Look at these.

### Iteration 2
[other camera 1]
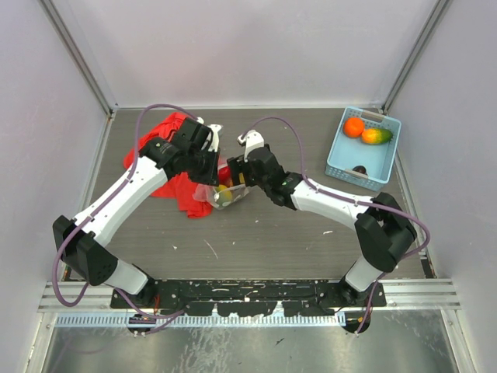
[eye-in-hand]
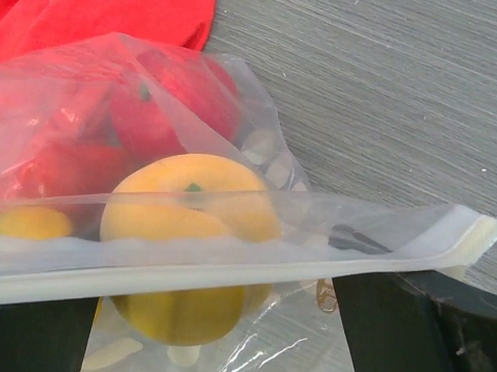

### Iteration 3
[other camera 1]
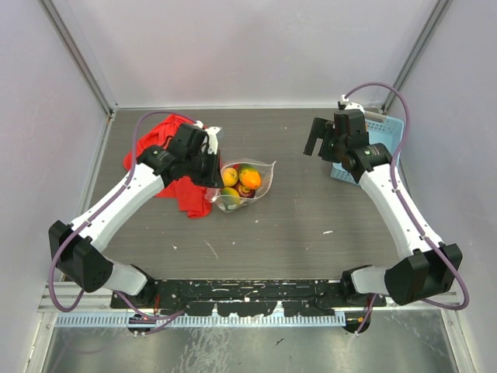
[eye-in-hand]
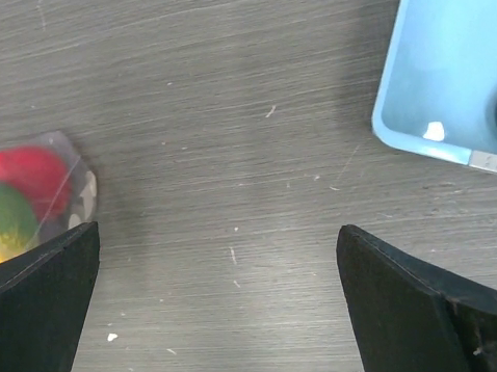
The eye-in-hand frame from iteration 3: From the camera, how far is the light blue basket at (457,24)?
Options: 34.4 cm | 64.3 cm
34.4 cm
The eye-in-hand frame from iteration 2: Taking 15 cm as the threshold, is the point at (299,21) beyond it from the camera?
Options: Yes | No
Yes
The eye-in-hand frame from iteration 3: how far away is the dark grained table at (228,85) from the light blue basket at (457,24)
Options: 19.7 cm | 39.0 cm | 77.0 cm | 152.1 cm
19.7 cm
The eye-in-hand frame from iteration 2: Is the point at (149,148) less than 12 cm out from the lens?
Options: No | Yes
No
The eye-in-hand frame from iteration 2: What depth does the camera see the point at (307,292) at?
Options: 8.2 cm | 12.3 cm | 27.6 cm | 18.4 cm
27.6 cm
